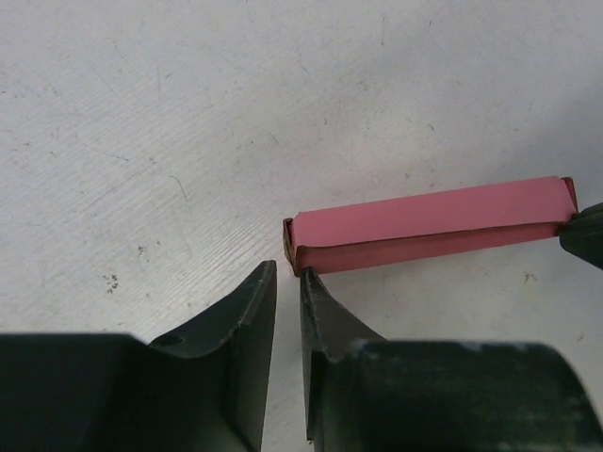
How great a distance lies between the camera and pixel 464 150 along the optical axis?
0.24 m

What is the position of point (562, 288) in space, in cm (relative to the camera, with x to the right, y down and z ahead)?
(16.8, 3.7, 23.5)

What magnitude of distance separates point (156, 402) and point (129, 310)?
0.676ft

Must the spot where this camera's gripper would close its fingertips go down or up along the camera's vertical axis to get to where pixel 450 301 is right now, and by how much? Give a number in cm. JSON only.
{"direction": "down", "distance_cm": 2.8}

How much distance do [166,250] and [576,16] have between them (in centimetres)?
32.5

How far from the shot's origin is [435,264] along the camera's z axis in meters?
0.23

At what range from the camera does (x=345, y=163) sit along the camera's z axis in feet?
0.79

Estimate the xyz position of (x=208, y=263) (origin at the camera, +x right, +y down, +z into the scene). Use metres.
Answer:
(-0.056, 0.020, 0.230)

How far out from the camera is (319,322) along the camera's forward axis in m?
0.09

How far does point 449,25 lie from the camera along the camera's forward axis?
257 millimetres

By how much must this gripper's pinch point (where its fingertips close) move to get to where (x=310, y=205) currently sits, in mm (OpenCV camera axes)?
(12, -33, 87)

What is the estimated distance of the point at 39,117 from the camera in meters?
0.24

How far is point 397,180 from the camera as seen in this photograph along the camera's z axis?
24.1cm

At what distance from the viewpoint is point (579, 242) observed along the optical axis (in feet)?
0.48

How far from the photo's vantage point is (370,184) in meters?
0.24

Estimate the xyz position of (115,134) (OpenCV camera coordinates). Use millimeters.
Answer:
(-119, -62, 238)

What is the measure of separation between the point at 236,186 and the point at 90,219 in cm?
9.3

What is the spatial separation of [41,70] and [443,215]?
26.5cm

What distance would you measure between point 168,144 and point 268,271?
146 mm

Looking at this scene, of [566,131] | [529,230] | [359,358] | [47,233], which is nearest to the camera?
[359,358]

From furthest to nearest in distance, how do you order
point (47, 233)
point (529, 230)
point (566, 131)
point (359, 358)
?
point (566, 131), point (47, 233), point (529, 230), point (359, 358)

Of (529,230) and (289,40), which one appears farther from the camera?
(289,40)

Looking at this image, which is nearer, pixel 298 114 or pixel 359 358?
pixel 359 358

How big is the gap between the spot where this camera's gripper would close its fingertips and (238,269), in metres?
0.09

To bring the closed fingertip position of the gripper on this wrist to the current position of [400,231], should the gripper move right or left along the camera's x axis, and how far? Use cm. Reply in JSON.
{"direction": "right", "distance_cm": 4.5}

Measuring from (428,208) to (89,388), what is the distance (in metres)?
0.14

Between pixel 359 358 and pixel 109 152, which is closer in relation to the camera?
pixel 359 358
